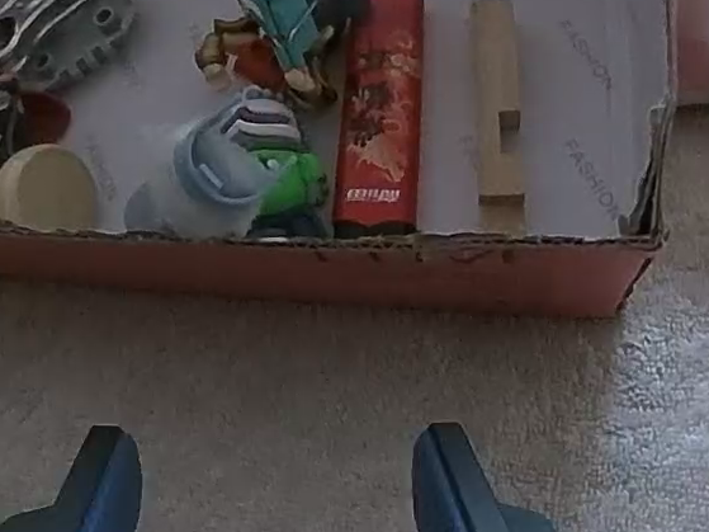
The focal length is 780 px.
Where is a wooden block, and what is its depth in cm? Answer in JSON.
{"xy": [494, 31], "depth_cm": 18.8}
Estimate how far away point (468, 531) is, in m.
0.090
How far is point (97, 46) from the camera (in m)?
0.222
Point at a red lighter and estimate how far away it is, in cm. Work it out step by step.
Pixel: (381, 76)
Edges: (342, 110), (420, 112)
Size in the image = √((420 - 342)² + (112 - 110)²) = 78 px
Real size ≈ 1.9 cm
Depth = focal length · real size / size in the image = 780 · 1.9 / 78 = 19.0 cm
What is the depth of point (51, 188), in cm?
19.5
